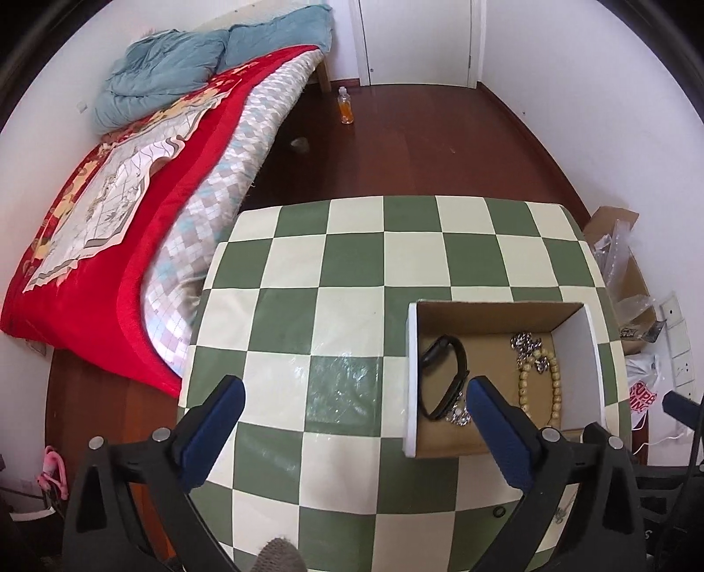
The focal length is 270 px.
**Question:** For the cardboard box at pixel (497, 315) and the green-and-cream checkered table at pixel (352, 264), which is farther from the camera?
**Answer:** The green-and-cream checkered table, it's more distant.

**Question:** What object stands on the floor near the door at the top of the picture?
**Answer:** It is a clear bottle holding an orange liquid.

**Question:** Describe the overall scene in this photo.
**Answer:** The photo looks down into a white-walled room with a dark reddish-brown floor, where a bed with red bedding sits along the left side. In the foreground is a surface with a checkered pattern, holding an open box of jewellery. Dark gripper parts with blue pads reach in from the bottom.

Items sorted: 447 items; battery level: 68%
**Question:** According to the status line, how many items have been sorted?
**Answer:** 447 items

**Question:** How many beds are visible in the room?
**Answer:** There is one bed.

